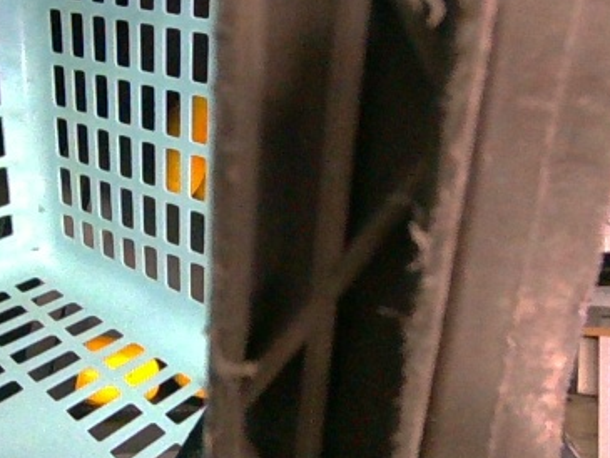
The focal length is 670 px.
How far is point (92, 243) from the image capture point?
0.358m

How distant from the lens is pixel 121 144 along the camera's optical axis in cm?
31.4

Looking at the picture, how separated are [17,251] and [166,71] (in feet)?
0.482

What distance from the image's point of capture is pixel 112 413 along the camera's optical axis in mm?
282

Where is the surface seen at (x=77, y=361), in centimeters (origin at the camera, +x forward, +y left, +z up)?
(30.5, 10.4, -6.1)

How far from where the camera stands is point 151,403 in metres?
0.294

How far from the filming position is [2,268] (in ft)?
1.157

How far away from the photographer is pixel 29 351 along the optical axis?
1.012 ft

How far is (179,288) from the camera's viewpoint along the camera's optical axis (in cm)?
32.3

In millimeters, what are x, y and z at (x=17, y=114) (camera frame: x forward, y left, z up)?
(331, 146, 58)

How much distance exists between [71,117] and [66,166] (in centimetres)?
2.7

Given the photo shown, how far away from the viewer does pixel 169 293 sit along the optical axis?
0.328m

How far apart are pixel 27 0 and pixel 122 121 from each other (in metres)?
0.075

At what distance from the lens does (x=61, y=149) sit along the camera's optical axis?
0.351 metres

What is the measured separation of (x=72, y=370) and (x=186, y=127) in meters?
0.121

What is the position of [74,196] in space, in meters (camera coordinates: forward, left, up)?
(0.348, 0.122, 0.017)
